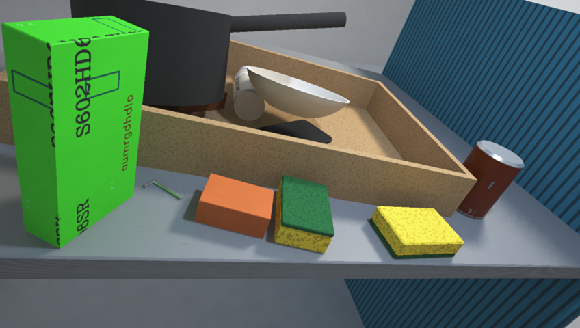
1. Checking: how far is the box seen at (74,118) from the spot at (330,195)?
About 324 millimetres
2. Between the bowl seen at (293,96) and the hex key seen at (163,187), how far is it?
About 222 millimetres
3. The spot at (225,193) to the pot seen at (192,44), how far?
About 186 millimetres
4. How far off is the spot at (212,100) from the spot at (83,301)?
About 844 millimetres
